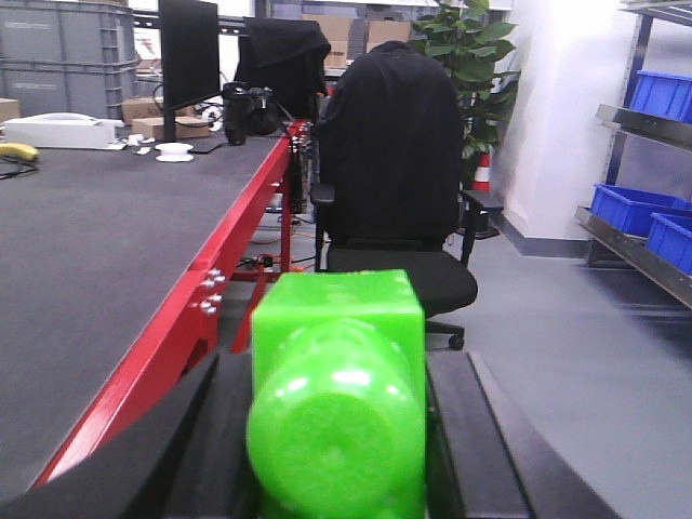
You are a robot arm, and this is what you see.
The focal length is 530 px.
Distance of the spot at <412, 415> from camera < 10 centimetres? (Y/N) Y
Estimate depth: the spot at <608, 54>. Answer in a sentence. Relative to the camera, the spot at <608, 54> sits at a depth of 377 centimetres.
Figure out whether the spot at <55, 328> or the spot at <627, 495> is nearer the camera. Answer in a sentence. Comparing the spot at <627, 495> with the spot at <55, 328>, the nearer to the camera is the spot at <55, 328>.
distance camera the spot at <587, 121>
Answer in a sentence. The distance between the lens and the spot at <587, 121> is 392 centimetres.
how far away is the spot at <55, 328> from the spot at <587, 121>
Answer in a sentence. In the real scene, the spot at <587, 121> and the spot at <55, 328> are separated by 402 centimetres, point to point.
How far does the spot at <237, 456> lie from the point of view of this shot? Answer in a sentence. The range from the camera to the spot at <237, 456> is 9 centimetres.
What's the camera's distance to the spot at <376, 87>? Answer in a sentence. In this image, the depth of the spot at <376, 87> is roughly 224 centimetres.
